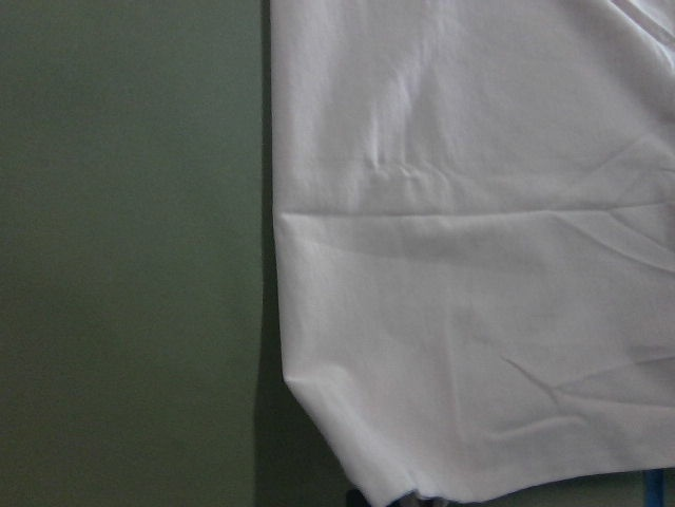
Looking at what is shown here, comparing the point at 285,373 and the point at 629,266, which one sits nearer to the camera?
the point at 285,373

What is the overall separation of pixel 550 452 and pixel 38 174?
9.00 inches

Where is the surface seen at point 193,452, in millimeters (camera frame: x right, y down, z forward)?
(-52, 71, 178)

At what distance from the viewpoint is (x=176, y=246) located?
184 mm

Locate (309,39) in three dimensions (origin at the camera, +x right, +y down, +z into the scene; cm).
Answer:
(-1.2, -9.0, 20.4)

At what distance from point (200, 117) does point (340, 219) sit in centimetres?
6.7

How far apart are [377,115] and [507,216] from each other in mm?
72

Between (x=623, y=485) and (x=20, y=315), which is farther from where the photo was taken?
(x=623, y=485)

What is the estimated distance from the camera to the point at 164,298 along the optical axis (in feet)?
0.594

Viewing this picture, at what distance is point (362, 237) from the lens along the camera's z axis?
20.0 centimetres

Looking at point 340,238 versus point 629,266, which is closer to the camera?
point 340,238

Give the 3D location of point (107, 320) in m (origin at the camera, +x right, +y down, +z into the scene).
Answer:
(-0.083, 0.023, 0.176)

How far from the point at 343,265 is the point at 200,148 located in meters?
0.072

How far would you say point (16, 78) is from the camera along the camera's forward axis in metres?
0.178

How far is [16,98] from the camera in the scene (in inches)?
6.96

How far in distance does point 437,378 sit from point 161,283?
0.375 ft

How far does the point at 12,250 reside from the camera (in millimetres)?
172

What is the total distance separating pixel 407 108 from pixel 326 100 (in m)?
0.035

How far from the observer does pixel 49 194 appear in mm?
176

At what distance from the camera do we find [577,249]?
0.220 m

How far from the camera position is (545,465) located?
206 mm
